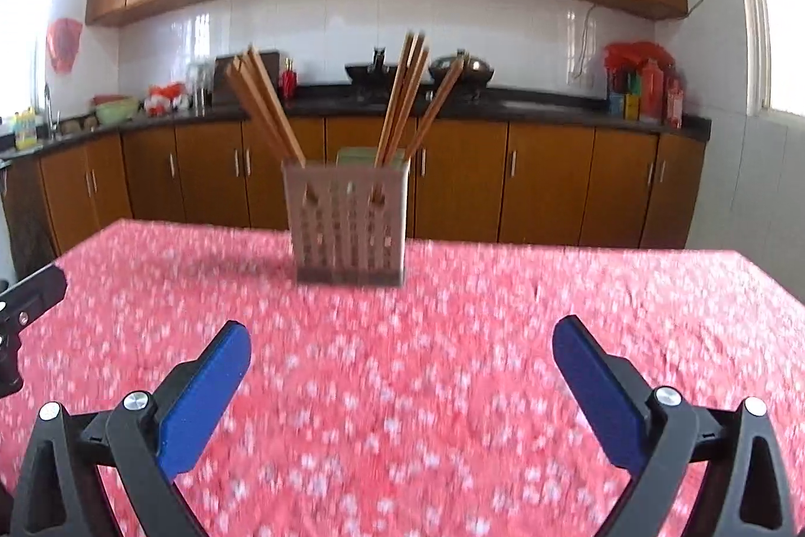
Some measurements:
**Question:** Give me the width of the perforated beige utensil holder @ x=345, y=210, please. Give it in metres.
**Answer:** 0.127m

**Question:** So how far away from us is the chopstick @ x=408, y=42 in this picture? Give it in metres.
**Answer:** 0.292m

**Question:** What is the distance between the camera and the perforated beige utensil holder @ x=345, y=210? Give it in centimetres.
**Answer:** 37.7cm

